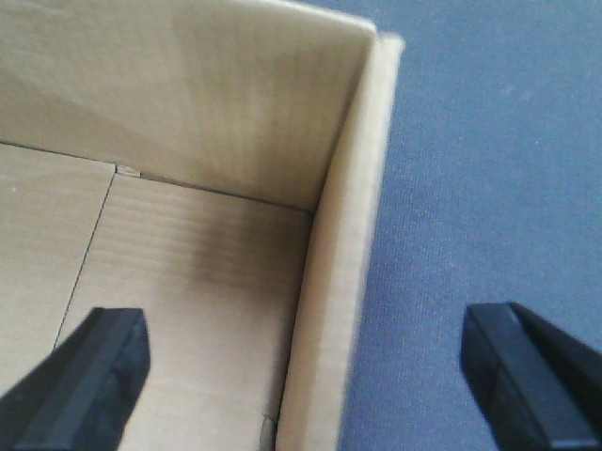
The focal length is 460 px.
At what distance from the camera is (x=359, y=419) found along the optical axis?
308 millimetres

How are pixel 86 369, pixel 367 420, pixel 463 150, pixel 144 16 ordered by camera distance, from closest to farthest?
pixel 86 369, pixel 144 16, pixel 367 420, pixel 463 150

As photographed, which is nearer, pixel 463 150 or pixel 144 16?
pixel 144 16

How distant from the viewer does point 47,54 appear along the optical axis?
0.184 meters

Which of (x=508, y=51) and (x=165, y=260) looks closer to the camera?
(x=165, y=260)

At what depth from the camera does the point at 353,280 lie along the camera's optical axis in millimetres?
102

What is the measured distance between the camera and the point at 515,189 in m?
0.367

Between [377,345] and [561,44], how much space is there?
313mm

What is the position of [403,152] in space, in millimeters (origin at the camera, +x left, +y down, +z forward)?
(-81, -46, 371)

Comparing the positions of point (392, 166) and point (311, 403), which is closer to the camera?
point (311, 403)

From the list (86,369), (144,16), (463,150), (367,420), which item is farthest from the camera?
(463,150)

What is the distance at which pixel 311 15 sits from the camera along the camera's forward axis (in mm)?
144

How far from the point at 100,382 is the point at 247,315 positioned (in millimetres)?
231

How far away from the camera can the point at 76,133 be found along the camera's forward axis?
29.1cm

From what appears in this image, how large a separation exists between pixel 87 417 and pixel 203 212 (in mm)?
260

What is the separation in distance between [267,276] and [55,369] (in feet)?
0.766

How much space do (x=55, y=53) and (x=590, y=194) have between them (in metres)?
0.376

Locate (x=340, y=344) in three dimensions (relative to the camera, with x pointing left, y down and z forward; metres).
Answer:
(-0.008, 0.028, 0.096)

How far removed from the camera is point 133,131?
266mm

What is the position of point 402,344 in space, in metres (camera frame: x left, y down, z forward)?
(-0.070, 0.093, 0.324)

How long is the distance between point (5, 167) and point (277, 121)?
0.240 m

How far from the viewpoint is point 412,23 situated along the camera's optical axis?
1.360 feet

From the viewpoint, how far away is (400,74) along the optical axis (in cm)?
39.7
